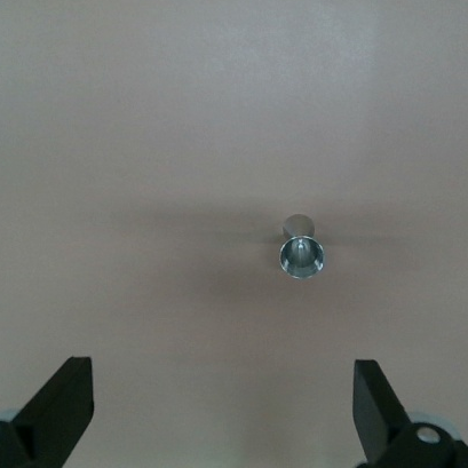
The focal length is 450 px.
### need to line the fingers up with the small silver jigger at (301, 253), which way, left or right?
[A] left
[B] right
B

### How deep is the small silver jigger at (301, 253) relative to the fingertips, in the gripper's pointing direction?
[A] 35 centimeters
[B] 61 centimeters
A

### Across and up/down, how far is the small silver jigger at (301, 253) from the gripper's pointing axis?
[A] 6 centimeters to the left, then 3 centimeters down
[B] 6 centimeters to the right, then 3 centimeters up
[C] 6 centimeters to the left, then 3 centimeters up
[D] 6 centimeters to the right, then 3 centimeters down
D

